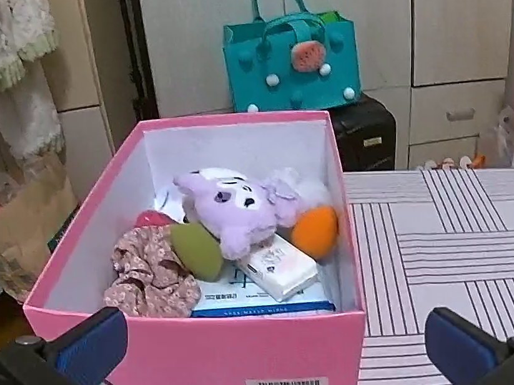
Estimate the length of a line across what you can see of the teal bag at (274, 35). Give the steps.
Physical size ≈ 29.3 cm
Opposite edges: (224, 37), (354, 33)
Size in the image = √((354 - 224)² + (37 - 33)²) = 130 px
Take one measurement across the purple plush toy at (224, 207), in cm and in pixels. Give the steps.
Physical size ≈ 6.1 cm
Opposite edges: (202, 224), (258, 183)
Size in the image = √((258 - 202)² + (224 - 183)²) = 69 px
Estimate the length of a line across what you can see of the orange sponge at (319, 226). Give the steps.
Physical size ≈ 4.5 cm
Opposite edges: (303, 251), (332, 207)
Size in the image = √((332 - 303)² + (251 - 207)²) = 53 px
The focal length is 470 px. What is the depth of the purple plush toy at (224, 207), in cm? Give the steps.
Depth = focal length · physical size / size in the image = 470 · 6.1 / 69 = 41.6 cm
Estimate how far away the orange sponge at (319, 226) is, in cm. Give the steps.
Depth = focal length · physical size / size in the image = 470 · 4.5 / 53 = 39.9 cm
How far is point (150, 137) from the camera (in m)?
0.494
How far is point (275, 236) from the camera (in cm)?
41.1
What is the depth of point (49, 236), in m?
1.081
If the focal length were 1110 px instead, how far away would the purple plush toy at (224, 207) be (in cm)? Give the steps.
Depth = focal length · physical size / size in the image = 1110 · 6.1 / 69 = 98.1 cm
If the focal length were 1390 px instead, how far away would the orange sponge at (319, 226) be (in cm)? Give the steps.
Depth = focal length · physical size / size in the image = 1390 · 4.5 / 53 = 118.0 cm
